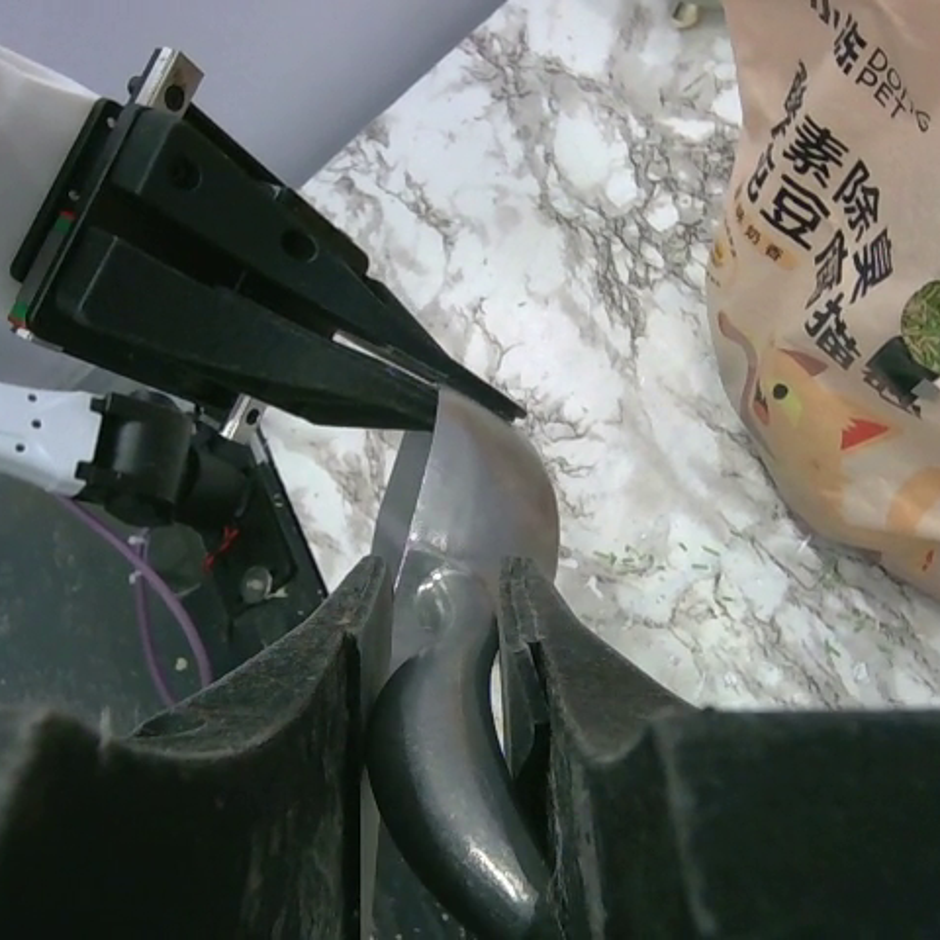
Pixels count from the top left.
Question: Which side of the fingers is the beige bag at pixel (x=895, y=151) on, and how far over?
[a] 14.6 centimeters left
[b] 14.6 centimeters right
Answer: b

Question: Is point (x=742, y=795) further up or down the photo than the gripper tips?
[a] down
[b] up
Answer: a

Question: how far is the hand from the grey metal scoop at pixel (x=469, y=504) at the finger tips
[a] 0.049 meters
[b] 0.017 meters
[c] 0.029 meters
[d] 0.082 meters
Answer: c

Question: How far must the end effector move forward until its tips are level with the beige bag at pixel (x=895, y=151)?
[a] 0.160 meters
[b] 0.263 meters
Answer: a

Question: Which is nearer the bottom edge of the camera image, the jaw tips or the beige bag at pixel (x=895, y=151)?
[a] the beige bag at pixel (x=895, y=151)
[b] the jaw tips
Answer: b

